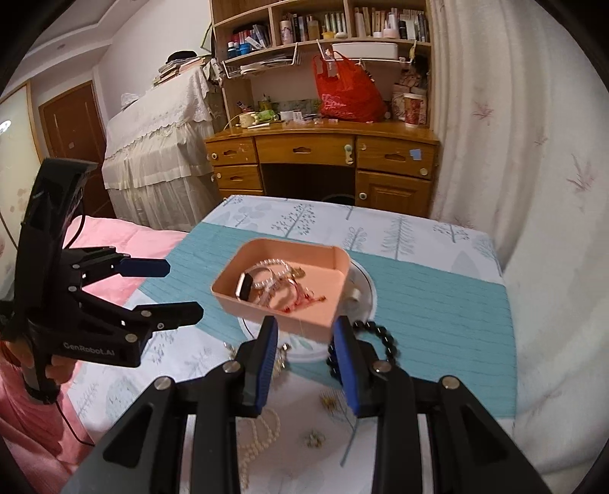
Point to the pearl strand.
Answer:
(263, 433)

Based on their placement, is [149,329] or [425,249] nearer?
[149,329]

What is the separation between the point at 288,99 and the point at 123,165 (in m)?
1.416

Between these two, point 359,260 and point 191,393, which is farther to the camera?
point 359,260

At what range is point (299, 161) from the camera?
102.4 cm

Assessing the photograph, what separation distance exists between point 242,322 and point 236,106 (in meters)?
1.458

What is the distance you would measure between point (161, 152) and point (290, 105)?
0.894 meters

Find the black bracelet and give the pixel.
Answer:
[385,338]

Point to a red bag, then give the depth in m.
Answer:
[346,95], 0.836 m

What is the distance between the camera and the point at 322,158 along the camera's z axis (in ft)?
3.199

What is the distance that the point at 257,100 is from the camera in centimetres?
132.3

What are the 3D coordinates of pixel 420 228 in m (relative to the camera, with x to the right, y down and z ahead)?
(0.232, -0.068, 0.429)

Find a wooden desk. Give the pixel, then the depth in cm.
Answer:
(324, 152), 95.1 cm

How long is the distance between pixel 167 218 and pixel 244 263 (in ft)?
5.039

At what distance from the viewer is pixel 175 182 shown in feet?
4.141

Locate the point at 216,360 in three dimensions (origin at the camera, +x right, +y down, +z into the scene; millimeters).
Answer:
(-118, 131, 272)

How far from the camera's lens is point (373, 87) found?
0.832 meters

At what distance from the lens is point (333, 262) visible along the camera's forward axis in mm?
360

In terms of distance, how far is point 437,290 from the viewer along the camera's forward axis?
0.315 meters

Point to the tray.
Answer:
(341, 266)

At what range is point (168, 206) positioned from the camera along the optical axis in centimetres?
144.5

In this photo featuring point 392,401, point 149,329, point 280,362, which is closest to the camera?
point 392,401
